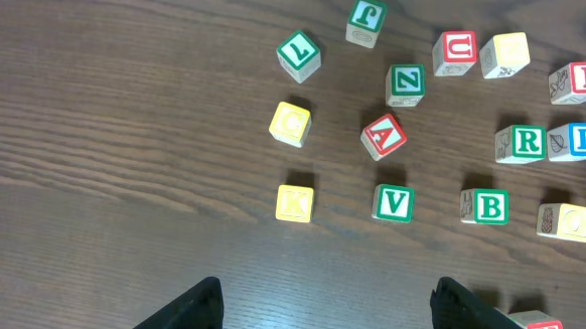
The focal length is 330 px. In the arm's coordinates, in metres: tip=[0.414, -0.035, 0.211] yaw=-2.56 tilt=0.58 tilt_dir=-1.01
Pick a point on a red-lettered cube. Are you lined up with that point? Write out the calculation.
Red-lettered cube: pixel (384, 137)
Spot straight below the gripper: (320, 245)
Gap right in the picture ≈ 0.054 m
Gap up in the picture ≈ 0.097 m
Picture right, in the arm's axes = (cos(yaw), sin(yaw)) = (cos(-2.56), sin(-2.56)) = (-0.836, -0.549)
Picture up, in the arm's axes = (-sin(yaw), cos(yaw)) = (0.549, -0.836)
Move = gap right × picture right + gap up × picture up = 0.054 × (-0.836, -0.549) + 0.097 × (0.549, -0.836) = (0.008, -0.111) m
Target = tip + move = (0.414, -0.035) + (0.008, -0.111) = (0.422, -0.146) m
Length of the move = √(0.008² + (-0.111)²) = 0.111 m
Lined up (within 0.02 m)? 0.111 ≥ 0.02, so no
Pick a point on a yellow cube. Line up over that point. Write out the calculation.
Yellow cube: pixel (289, 127)
Spot straight below the gripper: (320, 245)
Gap right in the picture ≈ -0.029 m
Gap up in the picture ≈ 0.107 m
Picture right, in the arm's axes = (cos(yaw), sin(yaw)) = (cos(-2.56), sin(-2.56)) = (-0.836, -0.549)
Picture up, in the arm's axes = (-sin(yaw), cos(yaw)) = (0.549, -0.836)
Move = gap right × picture right + gap up × picture up = -0.029 × (-0.836, -0.549) + 0.107 × (0.549, -0.836) = (0.083, -0.074) m
Target = tip + move = (0.414, -0.035) + (0.083, -0.074) = (0.497, -0.109) m
Length of the move = √(0.083² + (-0.074)²) = 0.111 m
Lined up already (within 0.02 m)? 0.111 ≥ 0.02, so no
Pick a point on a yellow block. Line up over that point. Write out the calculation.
Yellow block: pixel (294, 207)
Spot straight below the gripper: (320, 245)
Gap right in the picture ≈ -0.024 m
Gap up in the picture ≈ 0.035 m
Picture right, in the arm's axes = (cos(yaw), sin(yaw)) = (cos(-2.56), sin(-2.56)) = (-0.836, -0.549)
Picture up, in the arm's axes = (-sin(yaw), cos(yaw)) = (0.549, -0.836)
Move = gap right × picture right + gap up × picture up = -0.024 × (-0.836, -0.549) + 0.035 × (0.549, -0.836) = (0.039, -0.016) m
Target = tip + move = (0.414, -0.035) + (0.039, -0.016) = (0.453, -0.051) m
Length of the move = √(0.039² + (-0.016)²) = 0.042 m
Lined up already (within 0.02 m)? 0.042 ≥ 0.02, so no
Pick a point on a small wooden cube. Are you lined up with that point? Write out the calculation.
Small wooden cube: pixel (504, 54)
Spot straight below the gripper: (320, 245)
Gap right in the picture ≈ 0.166 m
Gap up in the picture ≈ 0.174 m
Picture right, in the arm's axes = (cos(yaw), sin(yaw)) = (cos(-2.56), sin(-2.56)) = (-0.836, -0.549)
Picture up, in the arm's axes = (-sin(yaw), cos(yaw)) = (0.549, -0.836)
Move = gap right × picture right + gap up × picture up = 0.166 × (-0.836, -0.549) + 0.174 × (0.549, -0.836) = (-0.043, -0.237) m
Target = tip + move = (0.414, -0.035) + (-0.043, -0.237) = (0.371, -0.272) m
Length of the move = √((-0.043)² + (-0.237)²) = 0.241 m
Lined up (within 0.02 m)? 0.241 ≥ 0.02, so no
